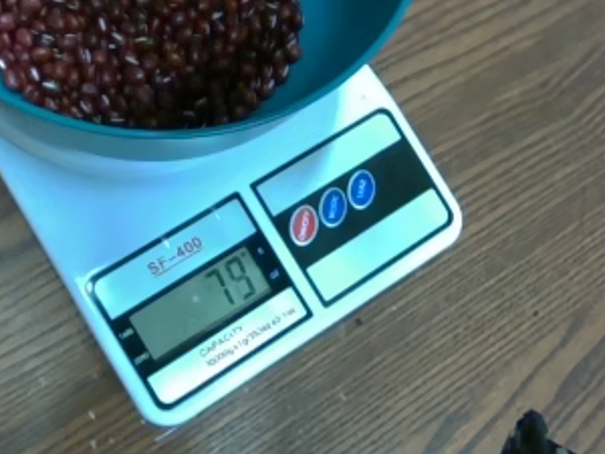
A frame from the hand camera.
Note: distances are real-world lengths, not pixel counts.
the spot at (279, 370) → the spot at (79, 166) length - 111mm
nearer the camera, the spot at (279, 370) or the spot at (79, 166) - the spot at (79, 166)
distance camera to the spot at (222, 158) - 254mm
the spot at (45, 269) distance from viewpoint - 247mm
